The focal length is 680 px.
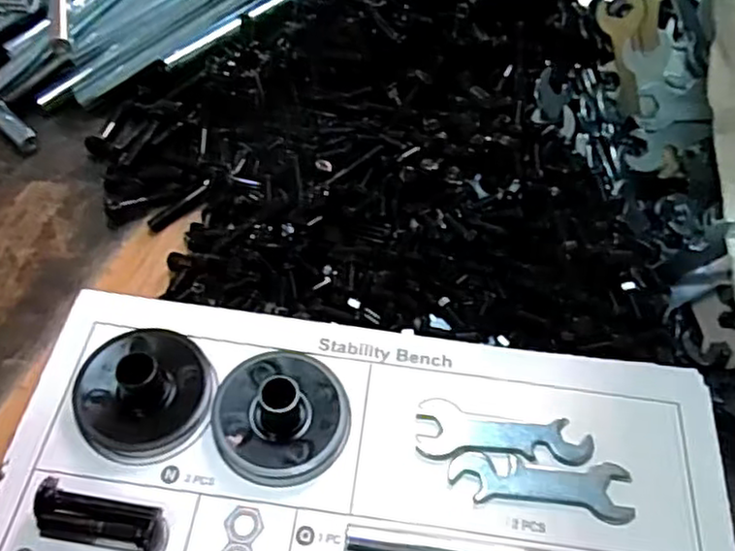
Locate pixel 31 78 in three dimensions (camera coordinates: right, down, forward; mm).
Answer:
(-261, -153, 530)

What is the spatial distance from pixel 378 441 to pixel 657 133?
0.267 metres

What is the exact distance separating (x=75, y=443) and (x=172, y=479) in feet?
0.178

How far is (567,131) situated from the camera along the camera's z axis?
43.5 centimetres

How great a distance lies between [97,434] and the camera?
359 millimetres

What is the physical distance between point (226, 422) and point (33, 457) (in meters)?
0.097

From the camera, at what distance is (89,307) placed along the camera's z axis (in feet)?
1.322

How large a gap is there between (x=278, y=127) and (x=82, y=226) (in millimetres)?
154

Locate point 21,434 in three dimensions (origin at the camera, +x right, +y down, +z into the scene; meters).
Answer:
(-0.181, 0.083, 0.358)

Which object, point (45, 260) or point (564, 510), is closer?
point (564, 510)

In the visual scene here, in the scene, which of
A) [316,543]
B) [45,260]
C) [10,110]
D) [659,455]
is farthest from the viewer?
[10,110]

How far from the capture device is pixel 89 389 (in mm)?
366

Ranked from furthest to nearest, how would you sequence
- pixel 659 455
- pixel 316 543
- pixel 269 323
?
pixel 269 323, pixel 659 455, pixel 316 543

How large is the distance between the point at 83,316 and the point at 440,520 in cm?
23.2

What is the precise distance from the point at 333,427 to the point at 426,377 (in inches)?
2.42

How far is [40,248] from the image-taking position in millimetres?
465

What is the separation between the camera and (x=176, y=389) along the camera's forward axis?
1.230ft

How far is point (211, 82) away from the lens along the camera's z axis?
0.503 metres

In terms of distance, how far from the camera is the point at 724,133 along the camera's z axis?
1.330ft

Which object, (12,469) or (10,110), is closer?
(12,469)

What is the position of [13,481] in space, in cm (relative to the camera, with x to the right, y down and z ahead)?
(-17.6, 10.2, 34.0)

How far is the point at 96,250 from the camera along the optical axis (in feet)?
1.536

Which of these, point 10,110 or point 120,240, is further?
point 10,110
